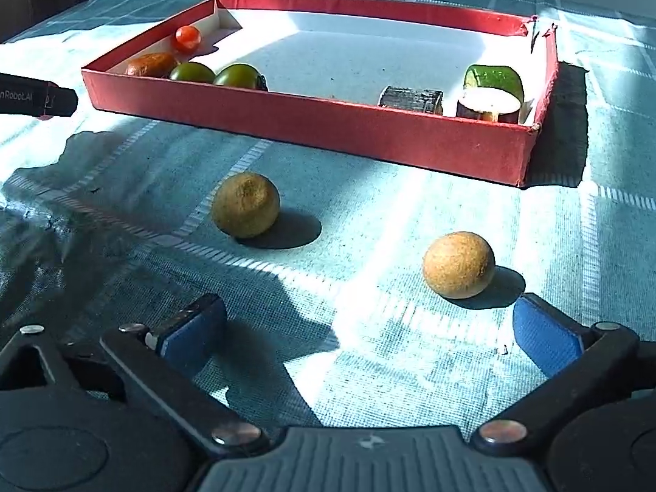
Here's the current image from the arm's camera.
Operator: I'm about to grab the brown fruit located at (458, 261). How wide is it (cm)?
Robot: 2.7 centimeters.
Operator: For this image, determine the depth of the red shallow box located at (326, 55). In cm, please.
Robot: 36.3 centimeters.
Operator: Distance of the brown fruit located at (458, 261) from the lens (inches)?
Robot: 6.2 inches.
